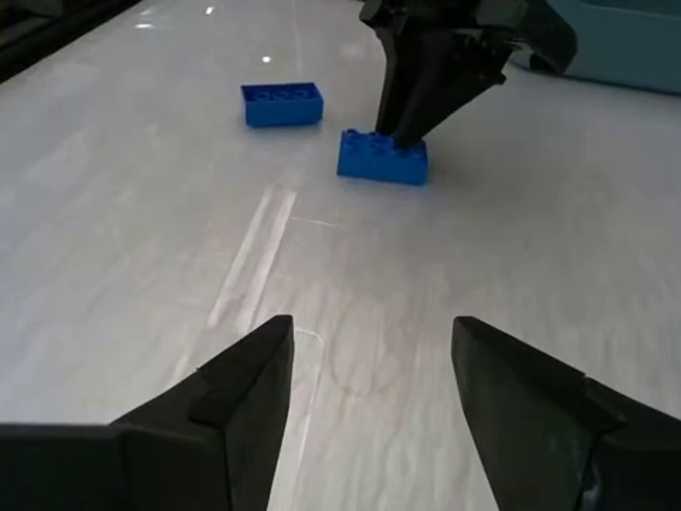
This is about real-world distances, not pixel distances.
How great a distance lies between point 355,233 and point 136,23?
1.373 feet

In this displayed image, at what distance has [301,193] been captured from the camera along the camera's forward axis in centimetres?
32.3

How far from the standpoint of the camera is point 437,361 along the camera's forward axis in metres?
0.24

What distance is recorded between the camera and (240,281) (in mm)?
260

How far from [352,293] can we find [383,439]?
0.09m

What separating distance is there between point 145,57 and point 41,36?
107 mm

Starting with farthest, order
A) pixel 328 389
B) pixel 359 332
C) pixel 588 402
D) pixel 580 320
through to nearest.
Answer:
pixel 580 320, pixel 359 332, pixel 328 389, pixel 588 402

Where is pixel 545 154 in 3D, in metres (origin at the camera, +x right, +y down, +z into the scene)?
(0.172, -0.085, 0.396)

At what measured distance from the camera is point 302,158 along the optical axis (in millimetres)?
354

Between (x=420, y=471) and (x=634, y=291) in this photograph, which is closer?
(x=420, y=471)

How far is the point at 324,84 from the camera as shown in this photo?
449 mm

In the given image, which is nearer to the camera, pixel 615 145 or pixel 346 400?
pixel 346 400

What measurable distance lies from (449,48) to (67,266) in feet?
0.86

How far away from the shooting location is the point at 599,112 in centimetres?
46.6

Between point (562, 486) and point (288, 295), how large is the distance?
0.20 meters

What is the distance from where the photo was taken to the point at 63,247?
0.863 feet

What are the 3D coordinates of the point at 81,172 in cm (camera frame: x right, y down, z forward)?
(-18.4, -5.9, 31.5)

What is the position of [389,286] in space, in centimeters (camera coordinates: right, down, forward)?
(2.8, 1.8, 27.0)

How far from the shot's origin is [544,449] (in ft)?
0.23

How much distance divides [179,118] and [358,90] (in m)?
0.17

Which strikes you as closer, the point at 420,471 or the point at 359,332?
the point at 420,471

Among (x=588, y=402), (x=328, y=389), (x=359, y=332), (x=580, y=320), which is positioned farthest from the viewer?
(x=580, y=320)

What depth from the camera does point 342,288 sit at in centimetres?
26.4
